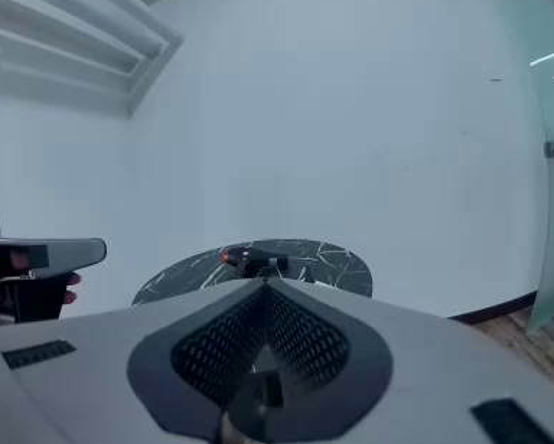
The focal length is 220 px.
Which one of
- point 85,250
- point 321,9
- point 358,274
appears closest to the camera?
point 85,250

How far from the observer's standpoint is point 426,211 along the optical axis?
0.93 m

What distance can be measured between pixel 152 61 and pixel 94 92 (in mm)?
415

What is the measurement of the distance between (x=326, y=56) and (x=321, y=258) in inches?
36.49

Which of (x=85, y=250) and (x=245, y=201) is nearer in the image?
(x=85, y=250)

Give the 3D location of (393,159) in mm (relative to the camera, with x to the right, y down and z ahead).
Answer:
(542, -271, 910)

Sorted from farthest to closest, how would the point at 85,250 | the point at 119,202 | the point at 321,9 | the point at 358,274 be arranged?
the point at 119,202 > the point at 321,9 > the point at 358,274 > the point at 85,250

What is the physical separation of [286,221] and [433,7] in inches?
54.83

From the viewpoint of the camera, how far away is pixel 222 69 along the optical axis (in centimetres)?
96.6

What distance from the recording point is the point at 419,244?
97.9 cm

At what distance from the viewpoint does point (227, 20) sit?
2.883 ft

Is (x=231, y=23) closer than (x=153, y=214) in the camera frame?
Yes

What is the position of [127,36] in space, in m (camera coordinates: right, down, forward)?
(-0.820, -0.948, 0.750)

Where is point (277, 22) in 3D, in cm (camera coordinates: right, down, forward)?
(0.9, -103.1, 83.6)

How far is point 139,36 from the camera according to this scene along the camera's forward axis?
0.79m

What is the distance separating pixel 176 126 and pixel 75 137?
56.5cm

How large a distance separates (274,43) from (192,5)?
68.7 cm

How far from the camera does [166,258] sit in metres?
1.34

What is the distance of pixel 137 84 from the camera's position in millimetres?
1068

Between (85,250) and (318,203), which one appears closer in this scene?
(85,250)

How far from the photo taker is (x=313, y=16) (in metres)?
0.79

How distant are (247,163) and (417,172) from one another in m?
0.83

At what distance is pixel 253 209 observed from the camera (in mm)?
1122
